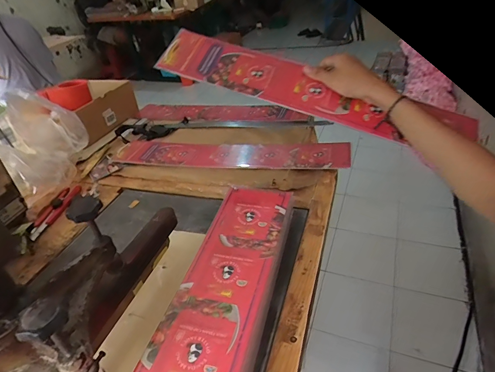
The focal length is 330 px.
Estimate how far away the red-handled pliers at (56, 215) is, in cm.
66.7
